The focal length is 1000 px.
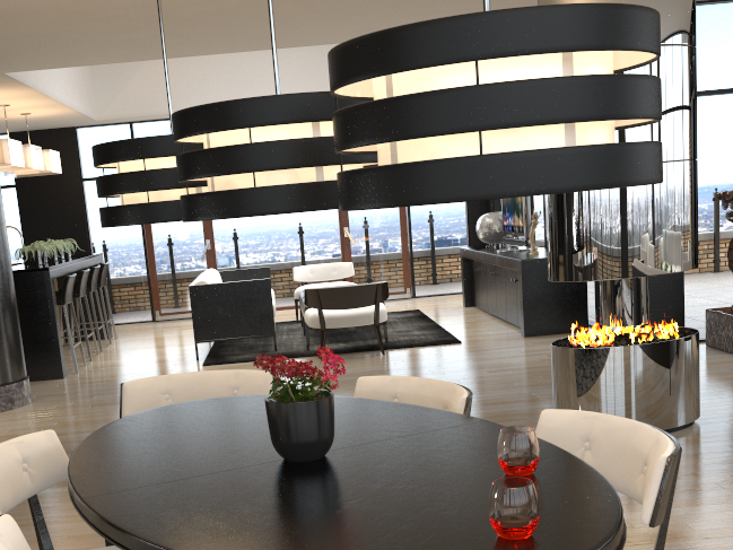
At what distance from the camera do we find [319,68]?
1334 cm

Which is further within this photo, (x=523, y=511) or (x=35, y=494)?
(x=35, y=494)

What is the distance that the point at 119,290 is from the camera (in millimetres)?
13868

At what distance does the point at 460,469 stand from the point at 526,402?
4.43m

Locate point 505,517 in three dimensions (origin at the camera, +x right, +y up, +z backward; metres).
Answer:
(0.26, -0.46, -1.87)

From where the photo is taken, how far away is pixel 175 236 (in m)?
13.8

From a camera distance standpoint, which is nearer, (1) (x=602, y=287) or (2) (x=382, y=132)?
(2) (x=382, y=132)

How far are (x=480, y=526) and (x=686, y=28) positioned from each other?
14.0 feet

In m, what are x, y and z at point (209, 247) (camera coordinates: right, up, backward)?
(-2.18, 0.38, -13.85)

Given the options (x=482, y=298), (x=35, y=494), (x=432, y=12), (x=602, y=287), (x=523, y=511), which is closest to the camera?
(x=523, y=511)

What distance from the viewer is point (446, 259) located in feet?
46.9

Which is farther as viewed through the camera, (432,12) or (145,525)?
(432,12)

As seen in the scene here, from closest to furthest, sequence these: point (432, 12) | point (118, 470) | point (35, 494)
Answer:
point (118, 470)
point (35, 494)
point (432, 12)

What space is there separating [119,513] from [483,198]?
123 cm

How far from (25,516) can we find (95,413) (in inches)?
103

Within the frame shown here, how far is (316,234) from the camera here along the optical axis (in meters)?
15.9

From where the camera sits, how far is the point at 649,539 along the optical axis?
3990mm

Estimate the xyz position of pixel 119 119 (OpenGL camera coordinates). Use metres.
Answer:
(-3.24, 2.03, -13.18)

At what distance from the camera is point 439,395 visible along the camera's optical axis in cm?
336

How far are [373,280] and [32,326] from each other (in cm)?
587

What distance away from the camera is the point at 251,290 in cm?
985

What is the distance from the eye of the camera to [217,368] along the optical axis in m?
9.22

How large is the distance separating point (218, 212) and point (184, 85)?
37.0 feet
